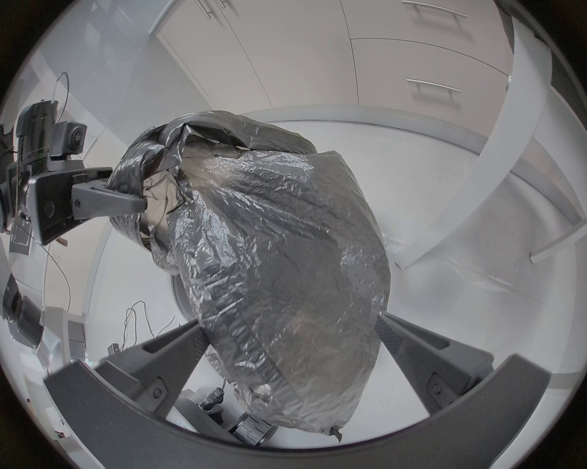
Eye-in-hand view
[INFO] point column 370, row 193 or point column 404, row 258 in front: point column 404, row 258
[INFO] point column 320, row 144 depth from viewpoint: 54.8 centimetres
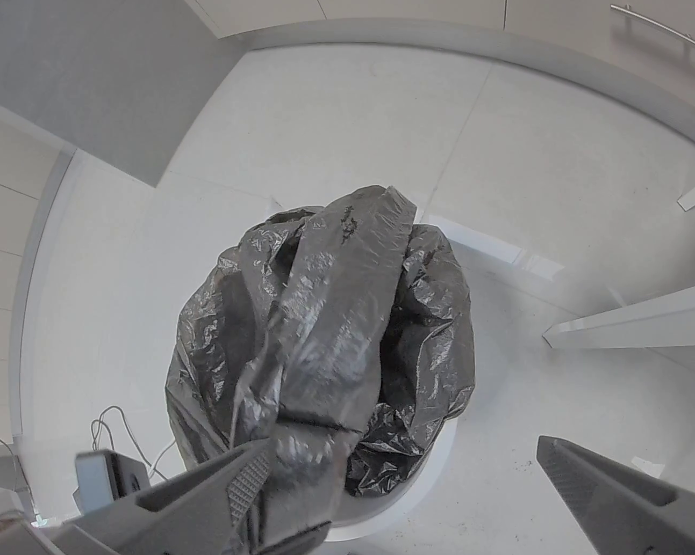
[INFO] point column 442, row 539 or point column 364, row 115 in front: point column 442, row 539
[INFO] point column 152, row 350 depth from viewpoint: 60.8 centimetres
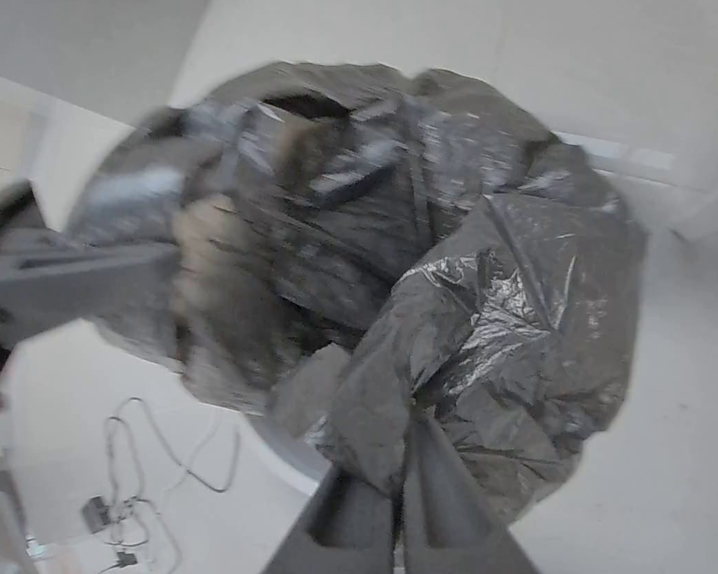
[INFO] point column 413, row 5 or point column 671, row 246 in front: point column 671, row 246
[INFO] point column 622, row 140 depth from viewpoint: 31.3 centimetres
